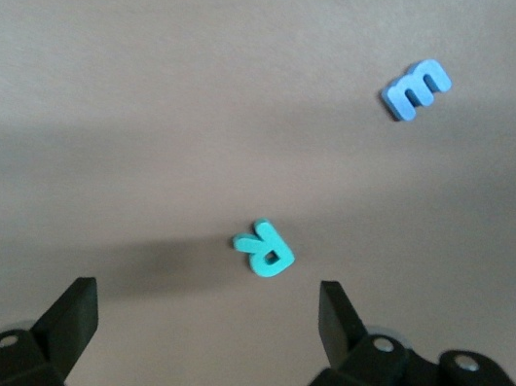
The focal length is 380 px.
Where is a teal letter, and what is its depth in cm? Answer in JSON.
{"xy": [266, 249], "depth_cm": 23.5}
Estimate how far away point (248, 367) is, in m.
0.256
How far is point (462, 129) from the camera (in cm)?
24.1
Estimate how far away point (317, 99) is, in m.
0.229
